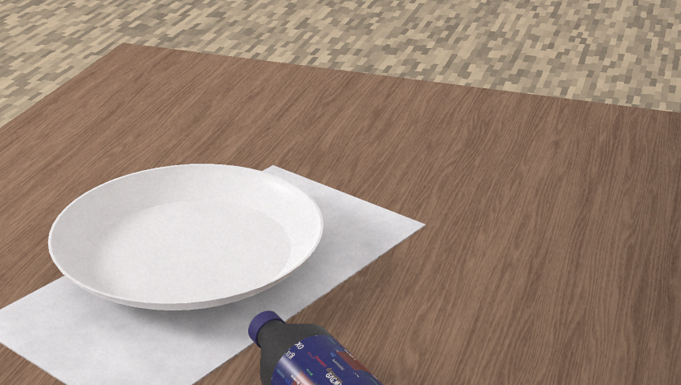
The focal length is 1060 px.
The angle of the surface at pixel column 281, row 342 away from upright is 60 degrees.
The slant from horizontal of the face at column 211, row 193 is 34 degrees.
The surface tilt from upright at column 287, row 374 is 35 degrees.
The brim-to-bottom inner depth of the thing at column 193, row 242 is 28 mm.
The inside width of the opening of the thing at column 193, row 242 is 258 mm.
